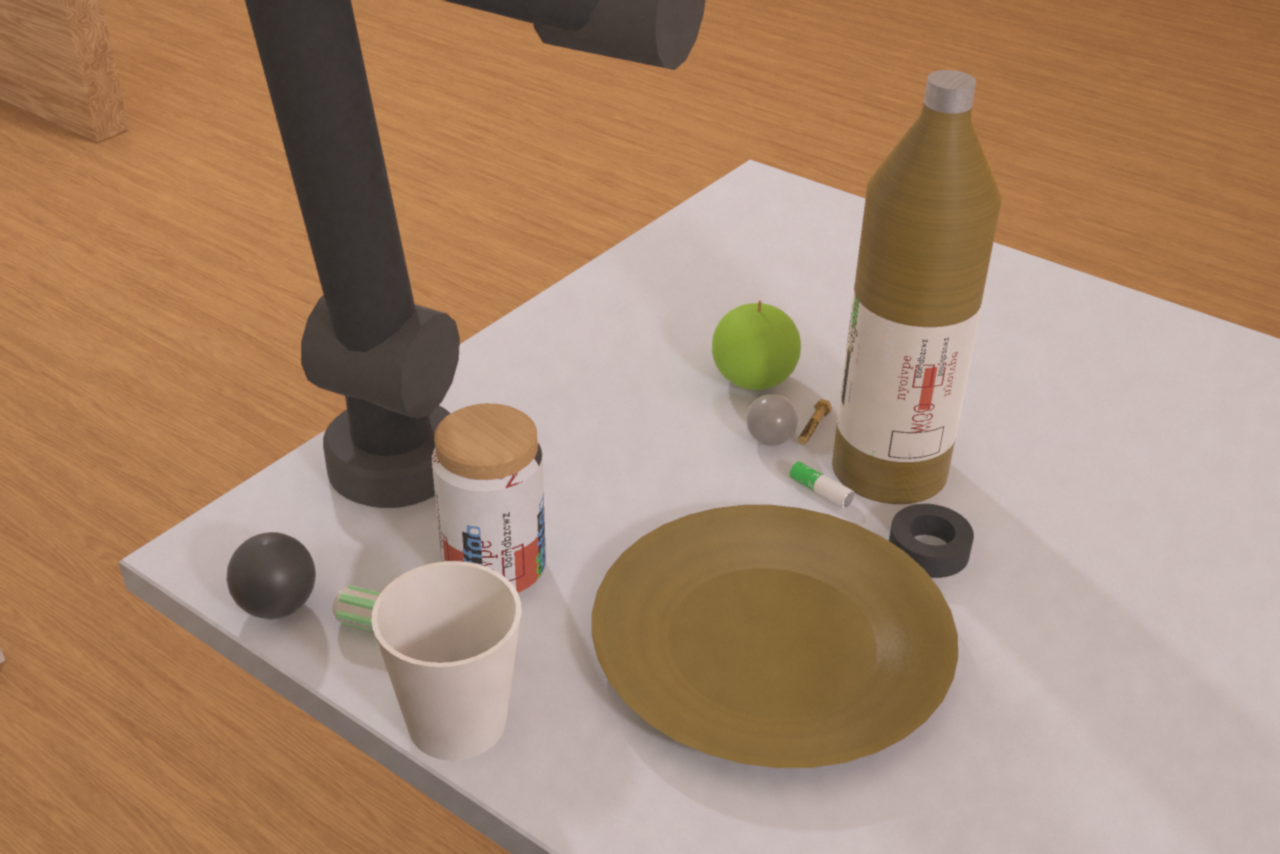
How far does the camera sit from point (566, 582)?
0.952m

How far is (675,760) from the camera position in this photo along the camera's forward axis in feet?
2.728

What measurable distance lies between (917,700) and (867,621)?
0.082 meters

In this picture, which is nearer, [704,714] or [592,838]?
[592,838]

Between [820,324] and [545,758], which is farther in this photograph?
[820,324]

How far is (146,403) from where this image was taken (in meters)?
2.255

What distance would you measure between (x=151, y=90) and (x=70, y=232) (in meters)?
0.668

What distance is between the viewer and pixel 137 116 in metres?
3.113

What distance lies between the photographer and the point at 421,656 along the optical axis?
0.849 m

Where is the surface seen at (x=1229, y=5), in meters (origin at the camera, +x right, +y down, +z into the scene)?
(1.602, -1.146, 3.783)

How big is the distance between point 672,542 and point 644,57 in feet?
1.082

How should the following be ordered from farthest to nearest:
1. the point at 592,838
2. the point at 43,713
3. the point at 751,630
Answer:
the point at 43,713 > the point at 751,630 > the point at 592,838

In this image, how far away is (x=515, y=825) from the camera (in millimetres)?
793

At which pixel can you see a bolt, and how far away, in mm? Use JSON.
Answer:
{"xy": [814, 420], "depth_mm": 1088}

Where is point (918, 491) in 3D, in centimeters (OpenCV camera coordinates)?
(20.4, 4.7, 101.9)

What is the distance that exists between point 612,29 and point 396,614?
1.203 ft

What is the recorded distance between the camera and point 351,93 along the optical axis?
0.818 metres

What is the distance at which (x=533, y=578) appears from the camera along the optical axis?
93.9 cm
